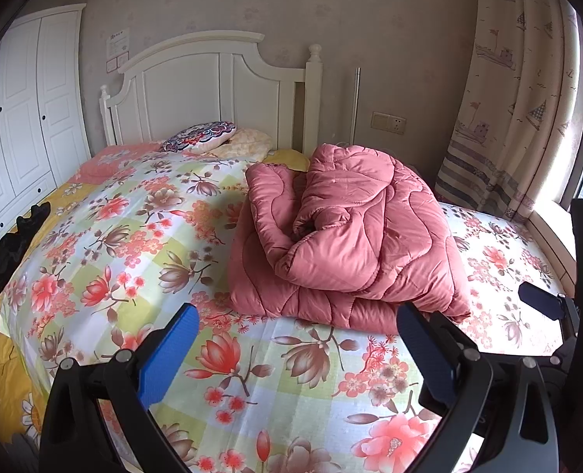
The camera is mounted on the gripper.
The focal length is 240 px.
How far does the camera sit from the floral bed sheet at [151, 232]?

14.2 inches

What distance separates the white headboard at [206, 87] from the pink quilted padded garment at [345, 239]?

51.9 inches

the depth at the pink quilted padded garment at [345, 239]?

8.3 inches

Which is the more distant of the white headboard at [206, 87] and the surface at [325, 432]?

the white headboard at [206, 87]

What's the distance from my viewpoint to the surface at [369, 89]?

38.7 inches

